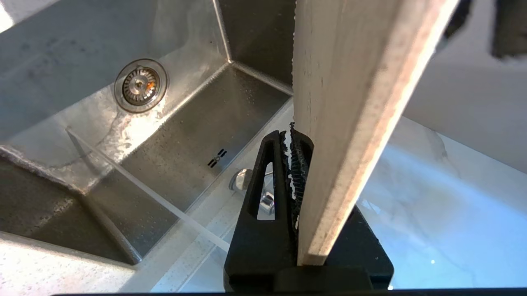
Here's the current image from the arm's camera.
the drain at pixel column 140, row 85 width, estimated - 11.6 centimetres
